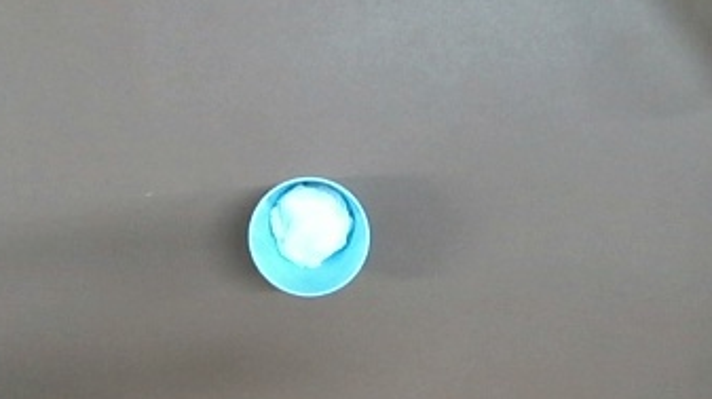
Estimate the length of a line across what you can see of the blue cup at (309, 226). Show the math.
Real size ≈ 8.2 cm
Edge pixels: (309, 178), (309, 296)
Size in the image = 296 - 178 = 118 px
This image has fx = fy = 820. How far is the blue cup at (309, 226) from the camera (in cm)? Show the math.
Depth = focal length · real size / size in the image = 820 · 8.2 / 118 = 57.0 cm
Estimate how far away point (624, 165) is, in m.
0.582
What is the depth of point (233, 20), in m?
0.564
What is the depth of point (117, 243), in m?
0.603
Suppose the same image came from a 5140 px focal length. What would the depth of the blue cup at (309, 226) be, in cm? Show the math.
Depth = focal length · real size / size in the image = 5140 · 8.2 / 118 = 357.2 cm
